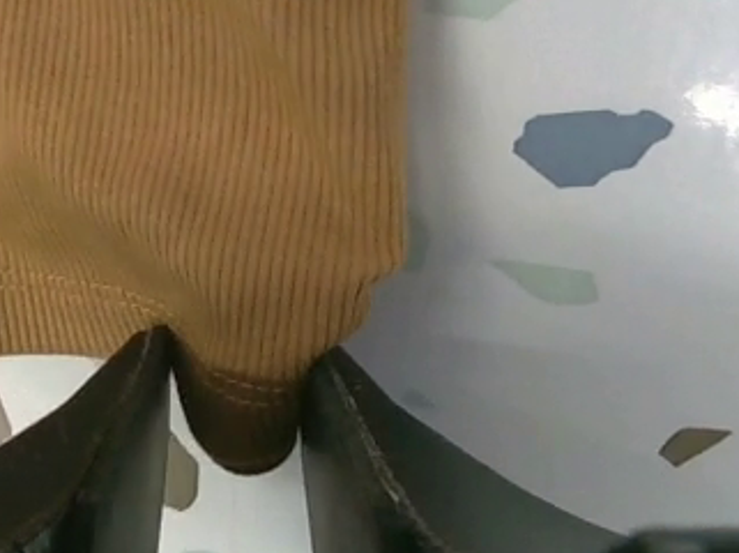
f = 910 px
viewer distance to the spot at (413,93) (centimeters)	13.1
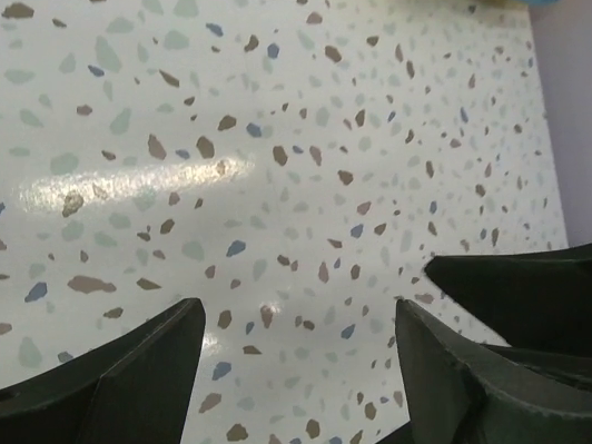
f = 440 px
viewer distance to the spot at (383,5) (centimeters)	49.3
